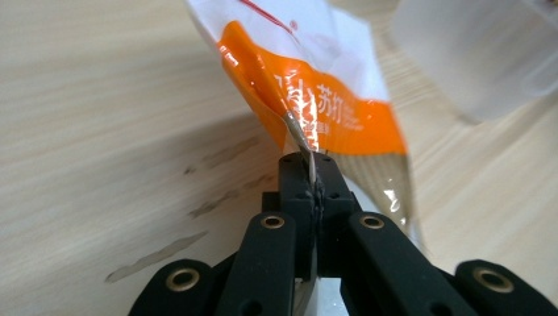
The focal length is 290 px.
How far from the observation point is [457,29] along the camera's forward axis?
21.9 centimetres

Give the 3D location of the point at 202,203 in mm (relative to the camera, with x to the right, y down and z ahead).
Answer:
(-42, 24, 154)

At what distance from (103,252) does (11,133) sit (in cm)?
8.0

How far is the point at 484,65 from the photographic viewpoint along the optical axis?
0.704 ft

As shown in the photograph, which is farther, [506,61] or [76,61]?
[506,61]

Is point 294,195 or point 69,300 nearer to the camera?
point 294,195

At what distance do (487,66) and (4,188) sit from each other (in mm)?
308

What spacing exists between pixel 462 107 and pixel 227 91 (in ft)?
0.652

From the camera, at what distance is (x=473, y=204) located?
20.6 centimetres

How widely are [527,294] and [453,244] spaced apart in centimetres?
15.2

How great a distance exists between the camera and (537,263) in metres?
0.195

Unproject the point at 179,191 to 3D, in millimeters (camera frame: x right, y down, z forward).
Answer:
(-54, 18, 154)

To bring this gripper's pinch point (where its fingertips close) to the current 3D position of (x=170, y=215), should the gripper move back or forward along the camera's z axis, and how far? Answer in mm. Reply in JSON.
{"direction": "forward", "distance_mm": 33}

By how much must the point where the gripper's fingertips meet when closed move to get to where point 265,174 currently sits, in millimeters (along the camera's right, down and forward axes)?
(-18, 2, 59)

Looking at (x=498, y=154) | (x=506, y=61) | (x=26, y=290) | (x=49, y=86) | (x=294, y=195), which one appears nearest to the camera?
(x=294, y=195)

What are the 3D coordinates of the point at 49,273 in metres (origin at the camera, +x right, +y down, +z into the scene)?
(-0.099, 0.049, 0.122)

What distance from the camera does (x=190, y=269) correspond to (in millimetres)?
59

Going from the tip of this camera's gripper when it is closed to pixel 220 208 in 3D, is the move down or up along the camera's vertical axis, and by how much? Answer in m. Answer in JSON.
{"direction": "down", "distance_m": 0.020}

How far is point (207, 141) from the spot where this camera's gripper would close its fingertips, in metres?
0.082

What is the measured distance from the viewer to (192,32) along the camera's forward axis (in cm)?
21.5

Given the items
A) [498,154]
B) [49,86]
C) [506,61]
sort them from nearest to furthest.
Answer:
[49,86]
[506,61]
[498,154]

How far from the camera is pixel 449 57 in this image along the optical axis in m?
0.233

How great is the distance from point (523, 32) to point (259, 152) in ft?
0.626

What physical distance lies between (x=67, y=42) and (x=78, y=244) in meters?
0.131

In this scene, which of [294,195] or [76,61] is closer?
[294,195]

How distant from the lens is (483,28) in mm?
205

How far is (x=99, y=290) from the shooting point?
0.124 m
